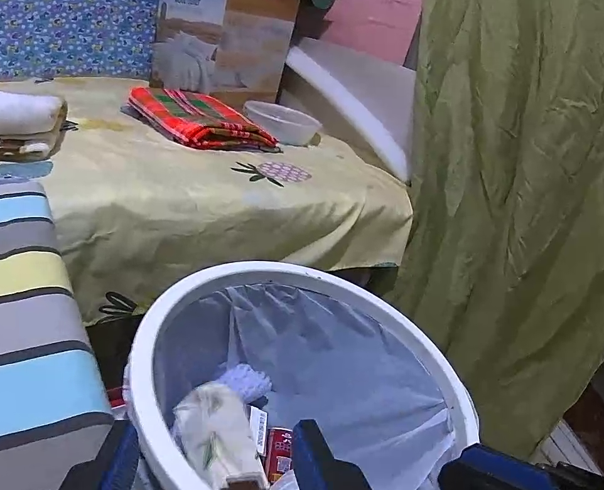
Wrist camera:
1. Compute the depth of the surface at x=240, y=343 in camera coordinates. [inches] Answer in JSON.
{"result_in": 12.8}
2. What's the depth of the surface at x=273, y=103 in this frame in inches? Answer in JSON.
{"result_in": 52.0}
3. 20 inches: is the surface at x=155, y=331 farther than that from the camera? Answer in JSON.
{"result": false}
4. Depth reading at the surface at x=354, y=257 in inches? Answer in JSON.
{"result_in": 34.4}
